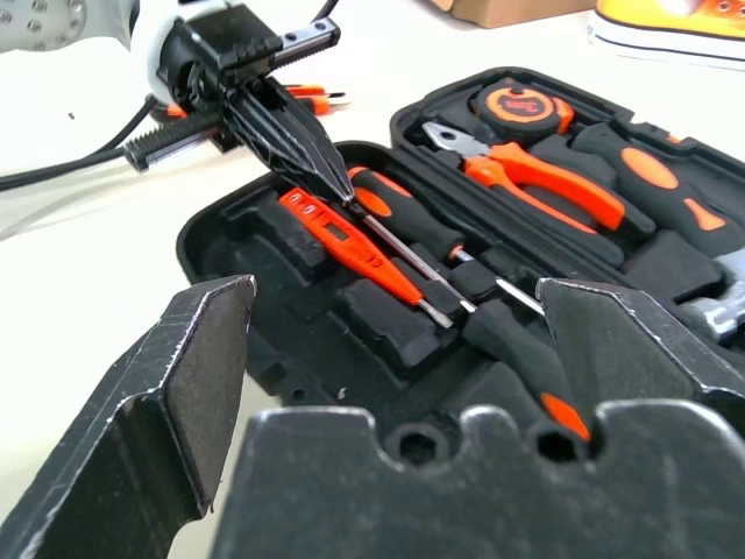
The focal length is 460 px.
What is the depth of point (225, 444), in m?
0.078
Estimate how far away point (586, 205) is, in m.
0.261
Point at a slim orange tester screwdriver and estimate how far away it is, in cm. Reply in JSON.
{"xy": [350, 247], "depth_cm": 23.6}
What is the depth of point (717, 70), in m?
0.345
